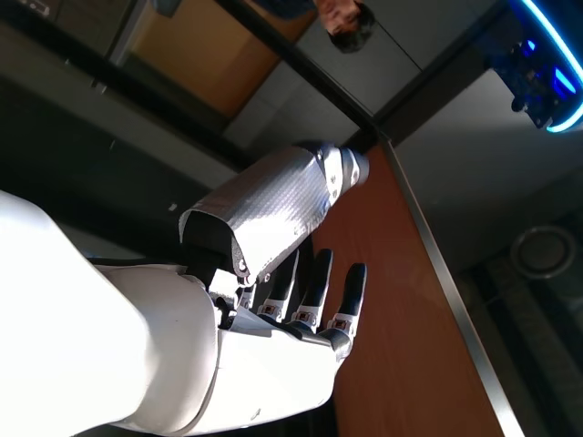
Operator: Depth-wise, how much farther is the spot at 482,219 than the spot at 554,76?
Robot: 2.53 metres
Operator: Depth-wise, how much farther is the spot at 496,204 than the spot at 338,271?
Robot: 1.91 metres
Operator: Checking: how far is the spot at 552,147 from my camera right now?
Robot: 2.32 metres
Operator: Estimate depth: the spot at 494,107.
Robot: 2.12 metres
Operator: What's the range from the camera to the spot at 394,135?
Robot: 2.40 metres
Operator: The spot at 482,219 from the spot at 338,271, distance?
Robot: 2.47 metres
